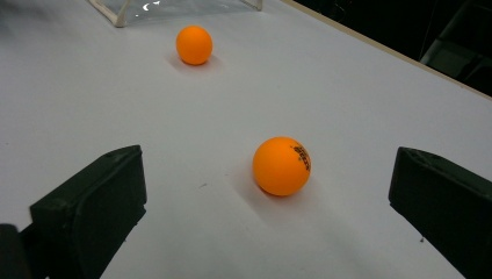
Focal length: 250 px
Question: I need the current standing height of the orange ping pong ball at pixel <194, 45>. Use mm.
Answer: It's 35 millimetres tall.

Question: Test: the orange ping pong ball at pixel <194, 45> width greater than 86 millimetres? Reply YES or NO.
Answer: NO

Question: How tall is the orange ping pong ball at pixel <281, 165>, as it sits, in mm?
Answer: It's 39 millimetres tall.

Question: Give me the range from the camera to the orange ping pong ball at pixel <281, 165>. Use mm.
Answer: 157 millimetres, roughly.

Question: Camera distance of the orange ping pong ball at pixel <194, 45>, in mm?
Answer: That's 260 millimetres.

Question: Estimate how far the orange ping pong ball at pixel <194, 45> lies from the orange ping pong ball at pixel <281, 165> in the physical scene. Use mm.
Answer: Around 170 millimetres, point to point.

